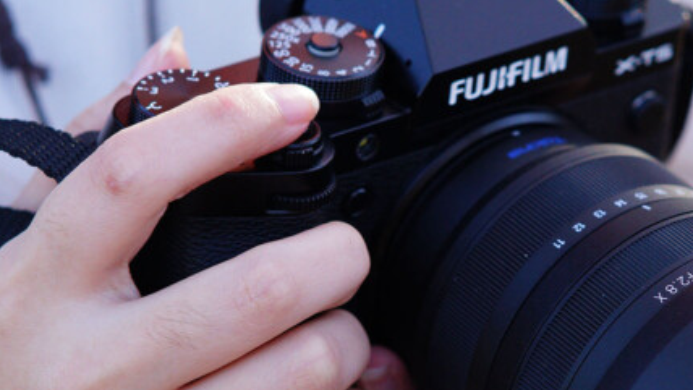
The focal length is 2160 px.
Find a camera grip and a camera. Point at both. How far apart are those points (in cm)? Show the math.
Camera grip: pixel (204, 243), depth ~ 41.7 cm
Camera: pixel (596, 293), depth ~ 42.3 cm
Gap across the image ~ 7.6 cm
Depth gap = 42.3 - 41.7 = 0.6 cm
Distance = sqrt(gap across the image**2 + depth gap**2) = sqrt(7.6**2 + 0.6**2) = 7.6 cm
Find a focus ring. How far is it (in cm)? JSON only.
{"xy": [598, 309], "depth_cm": 42.1}
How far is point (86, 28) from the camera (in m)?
0.47
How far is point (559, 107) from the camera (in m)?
0.48
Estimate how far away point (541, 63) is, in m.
0.46
